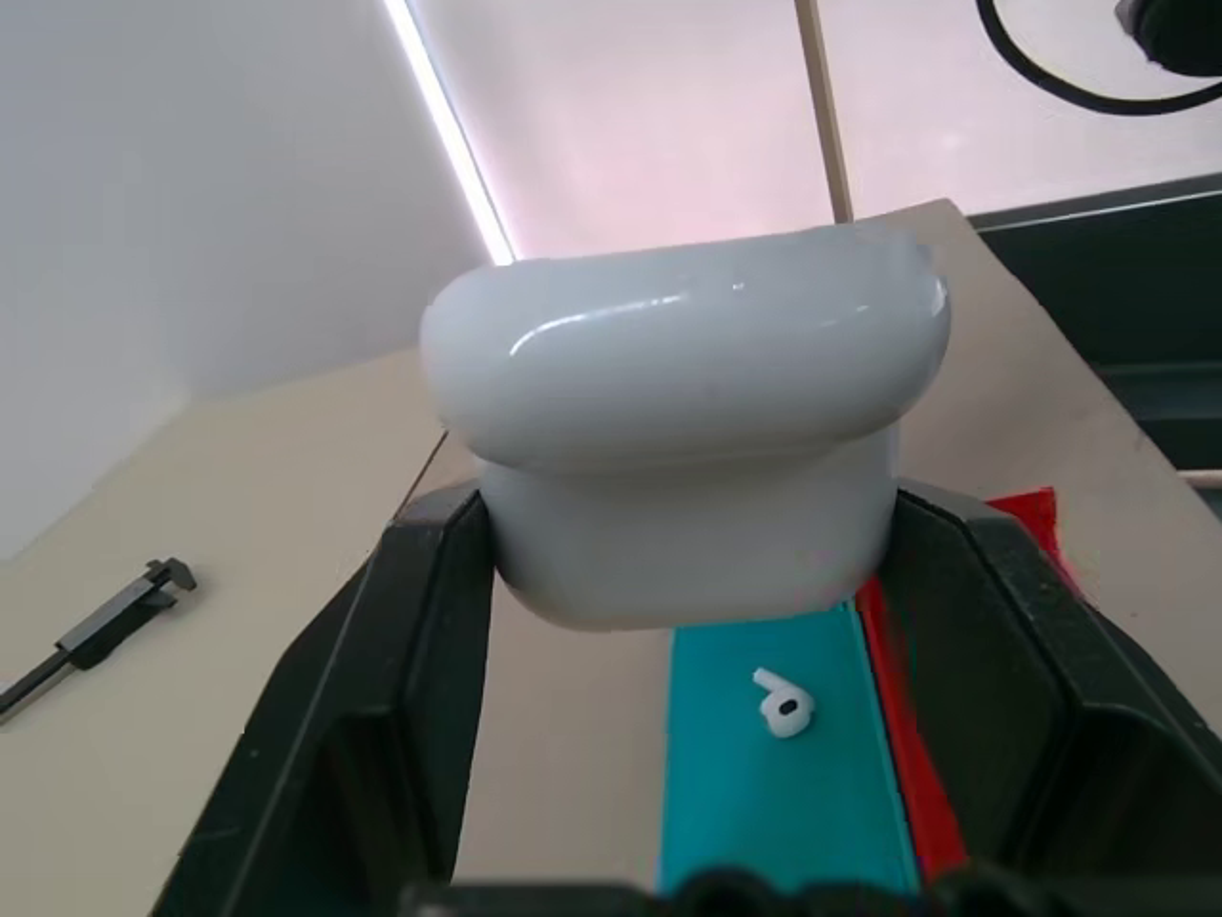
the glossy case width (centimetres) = 4.3
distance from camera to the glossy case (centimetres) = 7.1
